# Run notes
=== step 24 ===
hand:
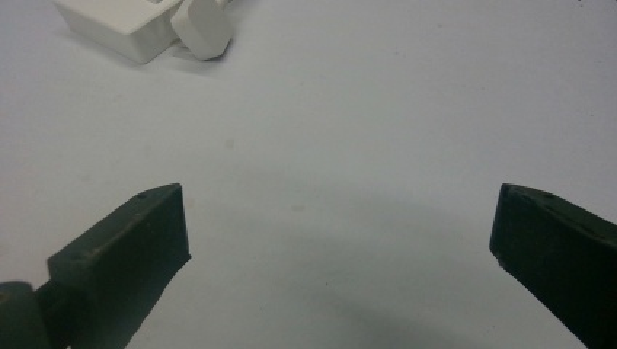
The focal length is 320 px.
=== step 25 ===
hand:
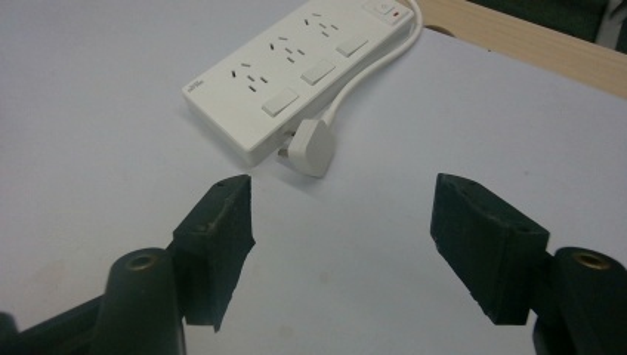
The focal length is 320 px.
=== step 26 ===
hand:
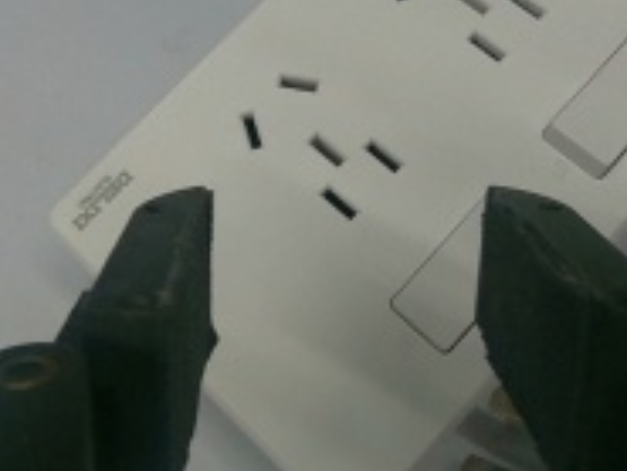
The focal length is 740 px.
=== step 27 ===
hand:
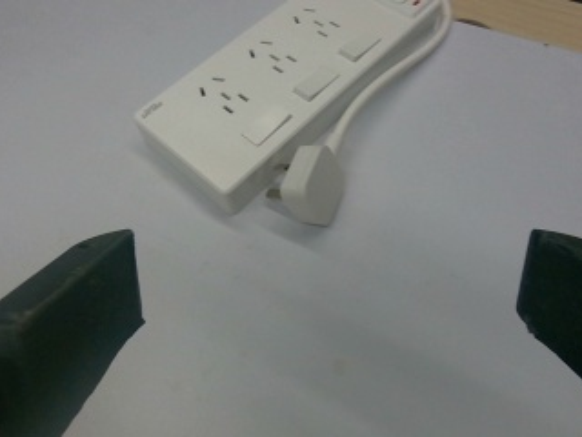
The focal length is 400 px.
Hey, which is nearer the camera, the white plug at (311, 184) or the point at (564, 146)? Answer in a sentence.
That's the white plug at (311, 184).
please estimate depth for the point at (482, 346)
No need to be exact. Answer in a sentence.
The depth is 19 cm.
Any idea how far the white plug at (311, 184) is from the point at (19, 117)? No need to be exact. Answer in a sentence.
I get 22 cm.
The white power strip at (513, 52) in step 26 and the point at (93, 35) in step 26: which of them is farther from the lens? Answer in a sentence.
The more distant is the point at (93, 35) in step 26.
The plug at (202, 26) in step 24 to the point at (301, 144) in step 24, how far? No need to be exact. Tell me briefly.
Around 11 cm, point to point.
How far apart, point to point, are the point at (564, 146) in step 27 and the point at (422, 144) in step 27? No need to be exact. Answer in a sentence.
I get 9 cm.
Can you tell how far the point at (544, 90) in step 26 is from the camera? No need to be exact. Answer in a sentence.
It's about 14 cm away.
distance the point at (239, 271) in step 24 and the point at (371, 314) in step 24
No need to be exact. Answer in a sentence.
They're about 6 cm apart.
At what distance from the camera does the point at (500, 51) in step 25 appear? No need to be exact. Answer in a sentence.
Its depth is about 33 cm.
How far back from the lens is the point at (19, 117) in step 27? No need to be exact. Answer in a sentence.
It's about 28 cm away.
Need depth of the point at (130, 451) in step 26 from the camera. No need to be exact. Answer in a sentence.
That's 7 cm.
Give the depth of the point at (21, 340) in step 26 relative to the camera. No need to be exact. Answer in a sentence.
The point at (21, 340) in step 26 sits about 17 cm away.
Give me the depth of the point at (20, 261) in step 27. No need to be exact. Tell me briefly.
Approximately 23 cm.
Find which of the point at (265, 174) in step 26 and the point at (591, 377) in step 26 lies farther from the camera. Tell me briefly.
The point at (265, 174) in step 26, I'd say.
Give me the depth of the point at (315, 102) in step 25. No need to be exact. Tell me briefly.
Roughly 26 cm.
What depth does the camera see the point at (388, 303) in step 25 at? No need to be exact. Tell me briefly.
22 cm, roughly.
